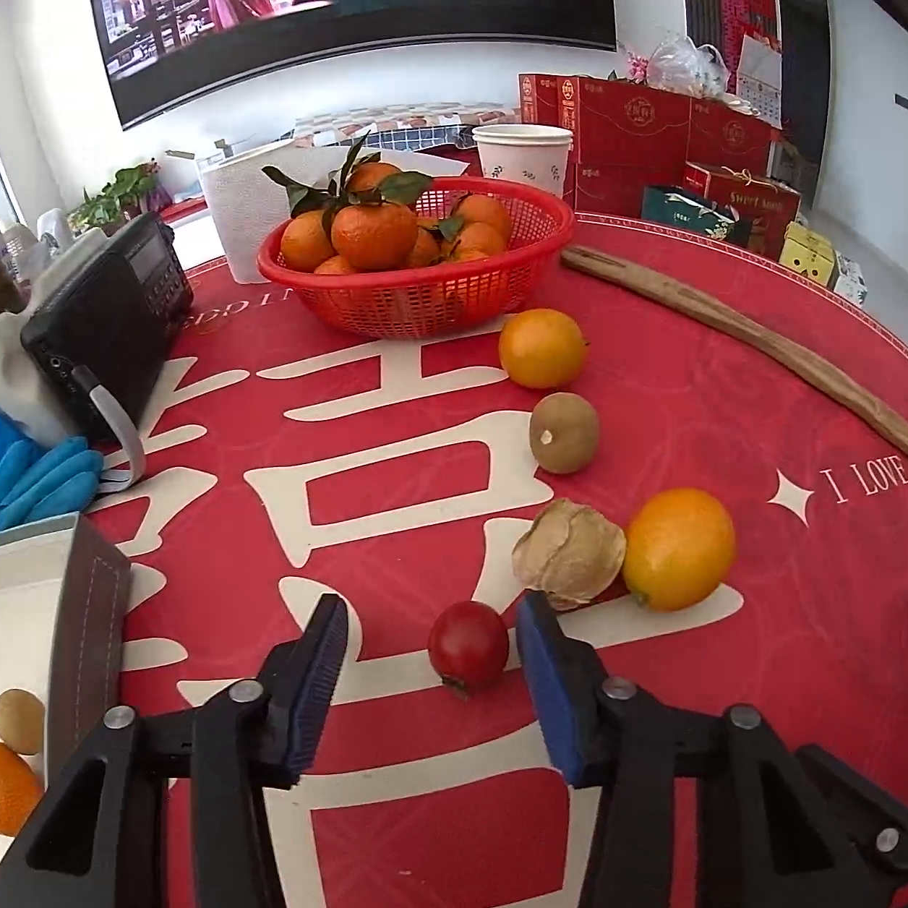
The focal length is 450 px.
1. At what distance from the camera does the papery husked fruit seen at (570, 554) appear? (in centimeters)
11.4 cm
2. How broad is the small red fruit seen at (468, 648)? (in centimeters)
2.1 cm
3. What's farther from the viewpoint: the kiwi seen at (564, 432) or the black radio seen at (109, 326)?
the black radio
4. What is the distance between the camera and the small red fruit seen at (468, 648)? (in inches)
4.2 in
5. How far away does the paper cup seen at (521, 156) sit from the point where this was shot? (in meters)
0.226 m
